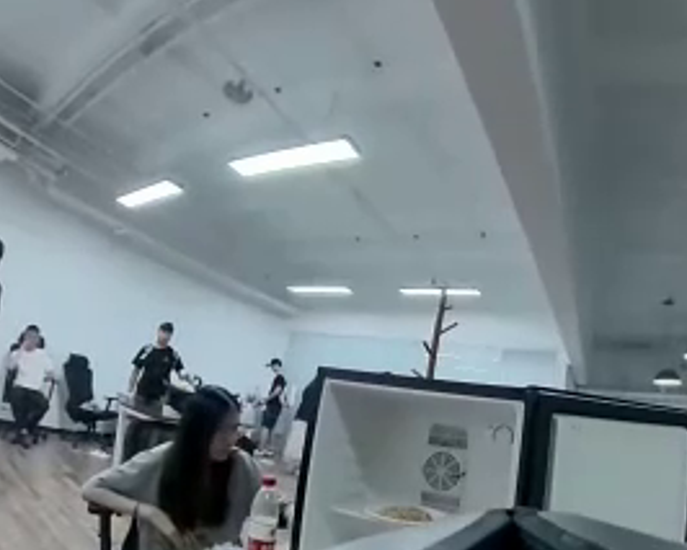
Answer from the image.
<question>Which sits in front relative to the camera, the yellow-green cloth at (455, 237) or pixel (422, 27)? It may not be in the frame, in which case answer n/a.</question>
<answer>n/a</answer>
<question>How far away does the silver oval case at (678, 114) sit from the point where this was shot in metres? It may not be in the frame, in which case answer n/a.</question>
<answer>n/a</answer>
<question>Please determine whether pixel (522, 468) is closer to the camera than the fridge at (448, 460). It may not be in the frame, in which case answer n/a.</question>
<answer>Yes</answer>
